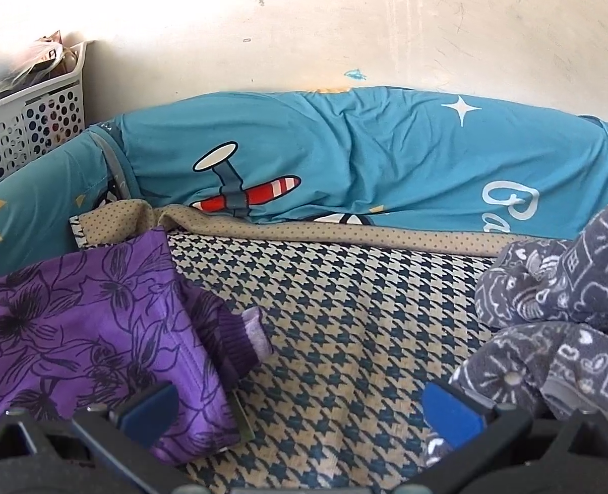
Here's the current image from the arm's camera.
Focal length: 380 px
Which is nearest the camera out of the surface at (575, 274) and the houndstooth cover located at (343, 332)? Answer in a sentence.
The surface at (575, 274) is closest.
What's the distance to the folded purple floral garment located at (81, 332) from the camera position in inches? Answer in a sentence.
The camera is 10.8 inches from the folded purple floral garment located at (81, 332).
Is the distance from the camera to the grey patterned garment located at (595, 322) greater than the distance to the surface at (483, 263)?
no
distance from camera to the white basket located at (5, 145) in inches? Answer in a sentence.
The camera is 16.6 inches from the white basket located at (5, 145).
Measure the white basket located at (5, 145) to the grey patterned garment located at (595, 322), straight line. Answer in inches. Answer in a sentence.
It's about 28.1 inches.
